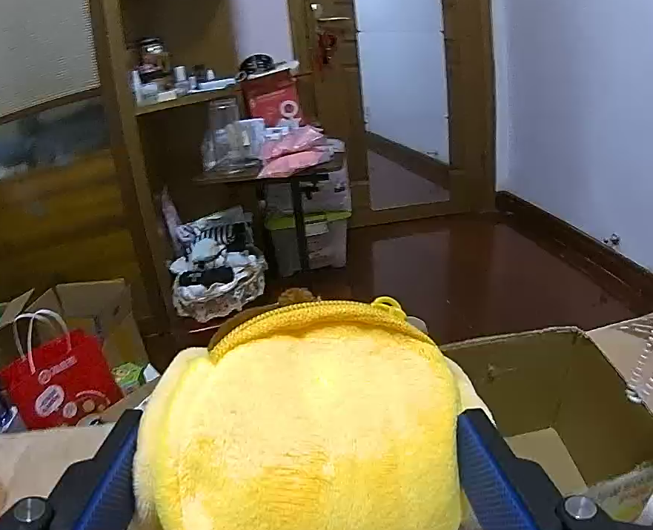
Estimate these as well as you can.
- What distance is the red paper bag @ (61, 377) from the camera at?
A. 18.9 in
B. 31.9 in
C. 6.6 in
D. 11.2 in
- B
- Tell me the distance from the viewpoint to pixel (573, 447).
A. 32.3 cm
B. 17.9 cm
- A
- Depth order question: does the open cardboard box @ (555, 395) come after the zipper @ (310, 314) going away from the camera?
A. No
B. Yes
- B
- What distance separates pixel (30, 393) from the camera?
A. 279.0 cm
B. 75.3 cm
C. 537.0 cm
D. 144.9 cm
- B
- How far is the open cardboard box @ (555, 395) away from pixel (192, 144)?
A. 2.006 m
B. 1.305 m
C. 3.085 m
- B
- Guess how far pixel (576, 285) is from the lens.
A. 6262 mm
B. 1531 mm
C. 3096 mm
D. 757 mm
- B
